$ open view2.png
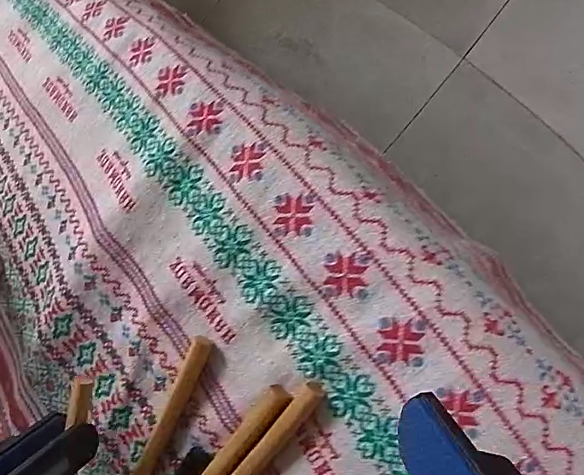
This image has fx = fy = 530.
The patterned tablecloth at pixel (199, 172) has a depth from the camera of 20.1 centimetres.
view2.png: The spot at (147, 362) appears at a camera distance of 20.6 centimetres.
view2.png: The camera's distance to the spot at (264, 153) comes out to 18.9 centimetres.
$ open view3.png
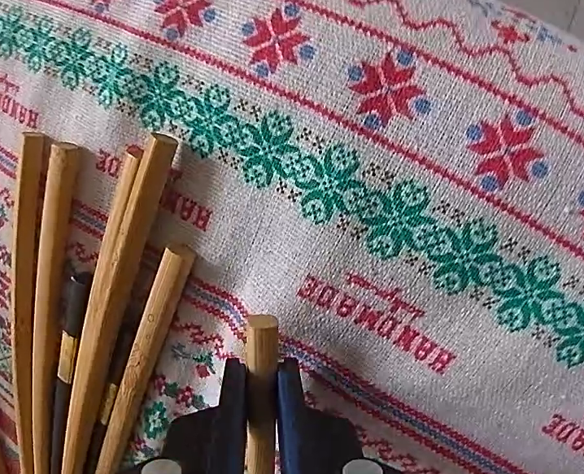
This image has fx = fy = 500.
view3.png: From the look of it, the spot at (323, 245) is 10.8 centimetres from the camera.
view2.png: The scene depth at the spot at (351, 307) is 16.8 centimetres.
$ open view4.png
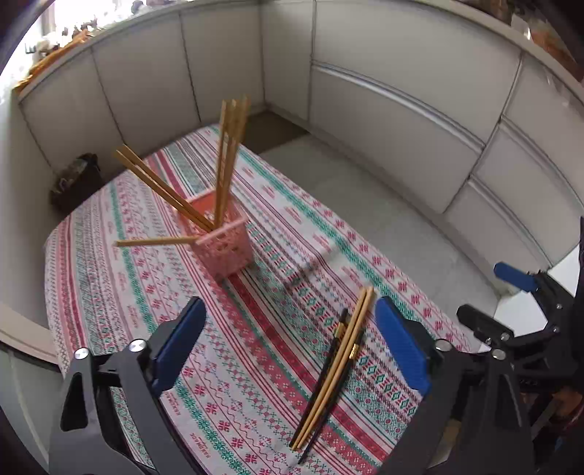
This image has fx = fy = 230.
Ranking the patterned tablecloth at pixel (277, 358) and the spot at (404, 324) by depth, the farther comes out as the patterned tablecloth at pixel (277, 358).
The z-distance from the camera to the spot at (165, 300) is 28.4 centimetres.
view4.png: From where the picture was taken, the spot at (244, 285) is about 30.1 centimetres away.
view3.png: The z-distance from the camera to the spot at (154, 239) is 12.5 centimetres.
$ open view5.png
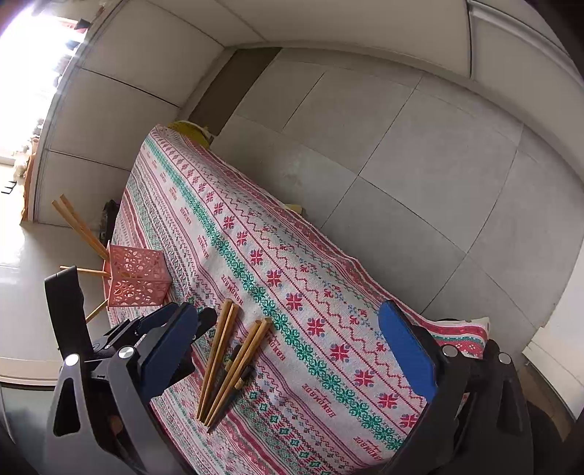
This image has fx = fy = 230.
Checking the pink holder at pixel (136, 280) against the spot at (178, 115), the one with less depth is the pink holder at pixel (136, 280).
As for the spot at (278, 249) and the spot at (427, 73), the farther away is the spot at (427, 73).
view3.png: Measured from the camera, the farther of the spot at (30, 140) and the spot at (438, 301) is the spot at (30, 140).
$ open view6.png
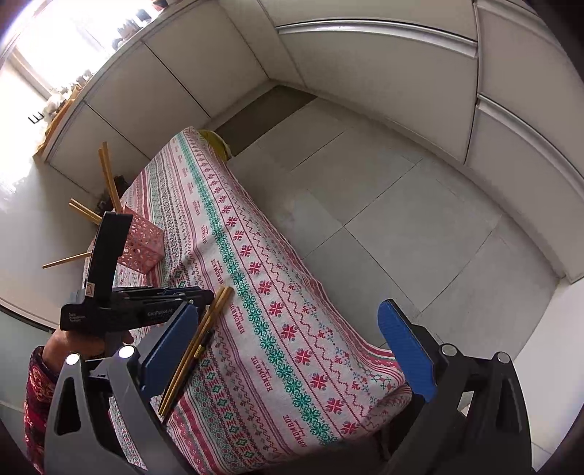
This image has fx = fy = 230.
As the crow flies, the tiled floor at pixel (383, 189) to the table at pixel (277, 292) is 47.5 centimetres.
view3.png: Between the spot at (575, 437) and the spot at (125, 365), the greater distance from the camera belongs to the spot at (125, 365).
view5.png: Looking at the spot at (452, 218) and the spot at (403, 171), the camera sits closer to the spot at (452, 218).
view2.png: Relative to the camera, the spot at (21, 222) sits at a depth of 25.4 centimetres.
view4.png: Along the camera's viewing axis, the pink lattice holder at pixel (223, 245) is 25.1 centimetres out.
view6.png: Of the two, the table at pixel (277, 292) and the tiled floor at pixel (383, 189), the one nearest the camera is the table.
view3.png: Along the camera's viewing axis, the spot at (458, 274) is 9.9 centimetres out.
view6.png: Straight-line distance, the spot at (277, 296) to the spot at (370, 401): 13.9 centimetres.
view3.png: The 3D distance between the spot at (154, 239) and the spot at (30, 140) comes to 5.0 centimetres.
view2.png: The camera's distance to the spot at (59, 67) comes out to 25.2 centimetres.
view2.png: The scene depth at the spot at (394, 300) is 16.1 centimetres.
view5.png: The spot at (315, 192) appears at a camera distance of 54.1 centimetres.
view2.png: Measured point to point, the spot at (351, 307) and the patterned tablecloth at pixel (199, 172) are 8.0 centimetres apart.
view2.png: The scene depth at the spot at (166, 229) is 20.6 centimetres.
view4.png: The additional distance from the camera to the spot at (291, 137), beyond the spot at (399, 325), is 95.4 centimetres.
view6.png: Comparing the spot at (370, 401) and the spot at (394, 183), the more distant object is the spot at (394, 183).
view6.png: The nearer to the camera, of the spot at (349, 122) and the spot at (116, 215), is the spot at (116, 215).
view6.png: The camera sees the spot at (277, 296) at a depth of 22.5 centimetres.
